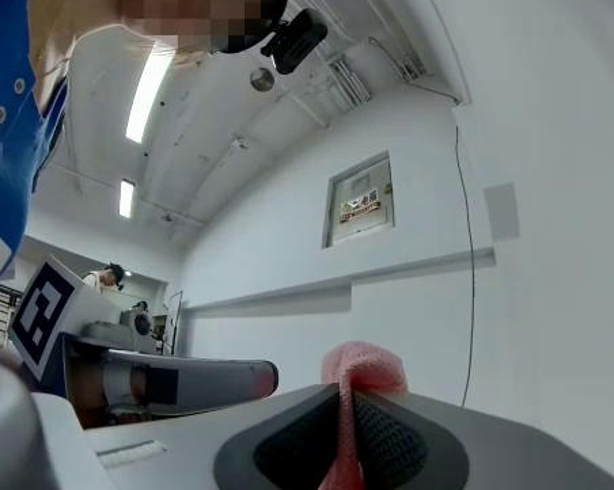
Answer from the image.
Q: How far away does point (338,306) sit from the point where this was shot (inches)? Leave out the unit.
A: 45.5
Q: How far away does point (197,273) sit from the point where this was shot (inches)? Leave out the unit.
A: 127.9
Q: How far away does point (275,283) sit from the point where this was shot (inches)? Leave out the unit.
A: 58.1
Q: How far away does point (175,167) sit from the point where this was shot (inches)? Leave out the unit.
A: 114.8
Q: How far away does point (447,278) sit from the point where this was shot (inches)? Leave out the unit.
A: 26.7
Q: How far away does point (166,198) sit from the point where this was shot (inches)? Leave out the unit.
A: 139.9
